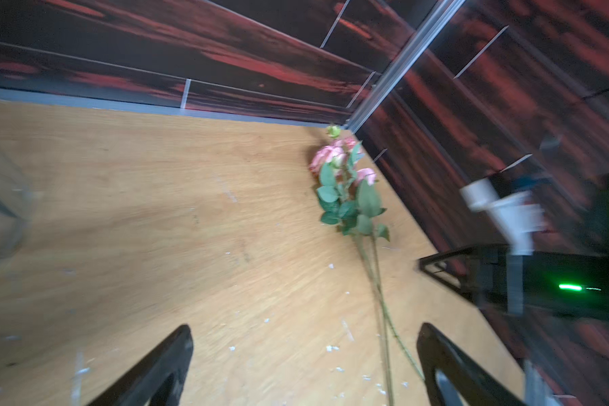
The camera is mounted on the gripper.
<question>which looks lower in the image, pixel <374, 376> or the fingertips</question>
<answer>pixel <374, 376></answer>
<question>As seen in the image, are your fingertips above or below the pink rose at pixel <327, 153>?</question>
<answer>below</answer>
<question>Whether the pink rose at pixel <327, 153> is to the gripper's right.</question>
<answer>yes</answer>
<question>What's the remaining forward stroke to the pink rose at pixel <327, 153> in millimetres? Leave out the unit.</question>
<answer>383</answer>
